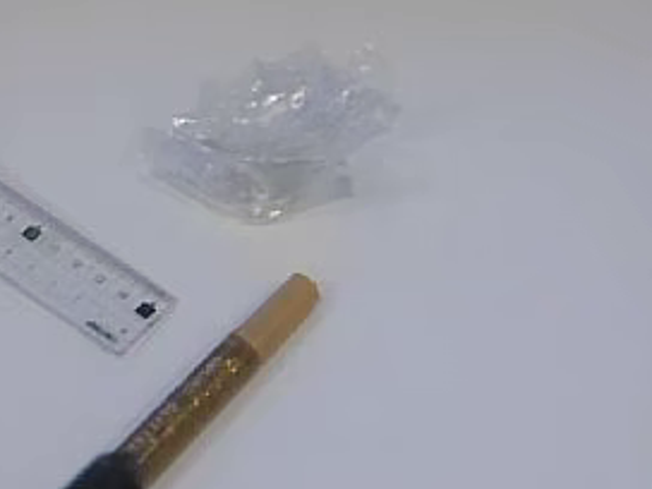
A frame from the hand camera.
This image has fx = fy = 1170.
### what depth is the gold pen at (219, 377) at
37.3 cm.

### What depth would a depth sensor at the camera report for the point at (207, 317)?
40.0 cm.

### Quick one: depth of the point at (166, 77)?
46.6 cm.

